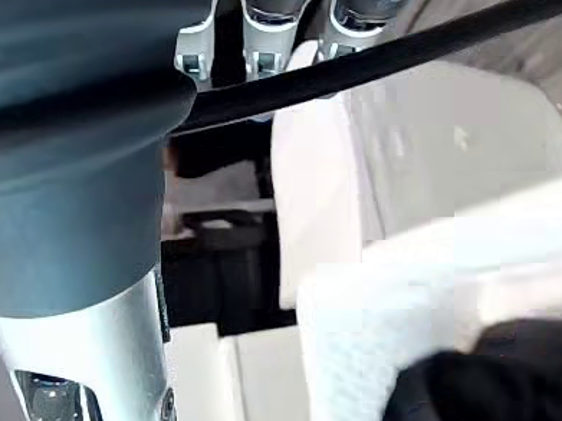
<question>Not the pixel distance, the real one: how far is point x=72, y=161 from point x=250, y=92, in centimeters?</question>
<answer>4.5 cm.</answer>
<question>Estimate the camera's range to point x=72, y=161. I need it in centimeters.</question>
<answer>4.8 cm.</answer>
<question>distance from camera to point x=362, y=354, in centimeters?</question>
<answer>31.2 cm.</answer>
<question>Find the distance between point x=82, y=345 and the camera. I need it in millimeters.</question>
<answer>61 mm.</answer>
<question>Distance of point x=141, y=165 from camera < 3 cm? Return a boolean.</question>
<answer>False</answer>
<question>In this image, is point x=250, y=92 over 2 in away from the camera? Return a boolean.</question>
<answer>True</answer>
